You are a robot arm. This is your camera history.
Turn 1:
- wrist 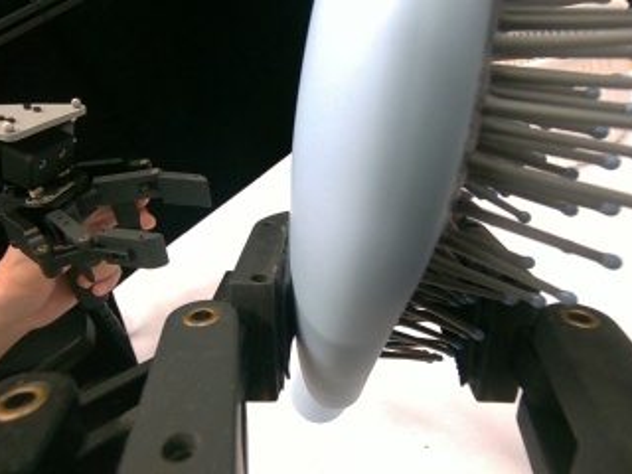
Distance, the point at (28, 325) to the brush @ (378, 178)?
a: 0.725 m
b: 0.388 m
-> b
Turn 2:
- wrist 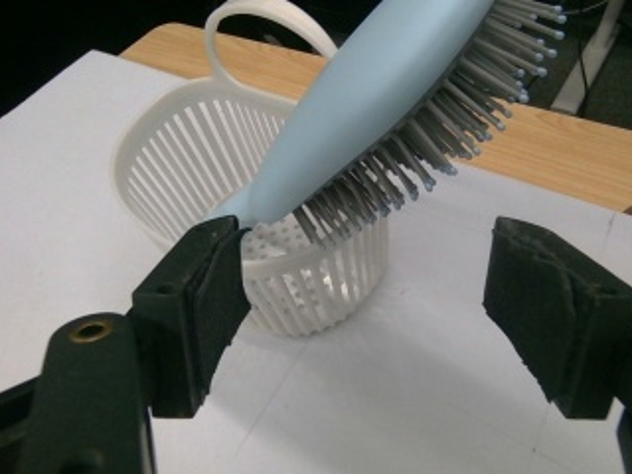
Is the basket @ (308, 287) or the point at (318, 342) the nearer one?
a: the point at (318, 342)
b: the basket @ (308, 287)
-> b
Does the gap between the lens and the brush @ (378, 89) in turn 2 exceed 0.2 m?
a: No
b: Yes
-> a
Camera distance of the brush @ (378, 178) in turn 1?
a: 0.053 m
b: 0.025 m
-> a
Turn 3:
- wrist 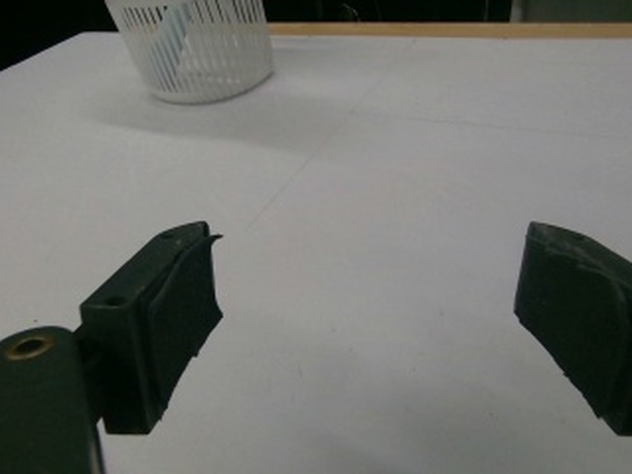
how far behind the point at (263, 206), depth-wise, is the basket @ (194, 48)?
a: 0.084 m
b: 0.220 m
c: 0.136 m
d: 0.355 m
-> a
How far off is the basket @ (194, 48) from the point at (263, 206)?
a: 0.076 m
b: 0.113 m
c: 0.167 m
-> c
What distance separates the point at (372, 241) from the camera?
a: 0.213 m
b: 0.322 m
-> a
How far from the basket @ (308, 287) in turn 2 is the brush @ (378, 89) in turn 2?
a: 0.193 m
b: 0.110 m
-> b
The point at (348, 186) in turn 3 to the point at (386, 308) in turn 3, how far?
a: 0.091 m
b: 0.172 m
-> a
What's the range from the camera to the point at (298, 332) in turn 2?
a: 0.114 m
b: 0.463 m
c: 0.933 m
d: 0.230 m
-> d
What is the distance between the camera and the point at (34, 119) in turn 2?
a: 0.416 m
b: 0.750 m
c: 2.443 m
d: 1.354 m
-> a
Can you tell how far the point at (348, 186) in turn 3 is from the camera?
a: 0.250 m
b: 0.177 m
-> a
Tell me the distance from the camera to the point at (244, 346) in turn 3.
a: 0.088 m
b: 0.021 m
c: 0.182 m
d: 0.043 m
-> c
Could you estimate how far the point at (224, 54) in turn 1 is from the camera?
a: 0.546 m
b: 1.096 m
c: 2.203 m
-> b
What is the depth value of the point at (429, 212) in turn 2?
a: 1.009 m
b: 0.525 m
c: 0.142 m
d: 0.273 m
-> d
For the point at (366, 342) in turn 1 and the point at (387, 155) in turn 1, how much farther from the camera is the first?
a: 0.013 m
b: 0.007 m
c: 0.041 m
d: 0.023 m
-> d
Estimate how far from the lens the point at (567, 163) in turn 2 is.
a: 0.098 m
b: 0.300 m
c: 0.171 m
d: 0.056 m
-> b
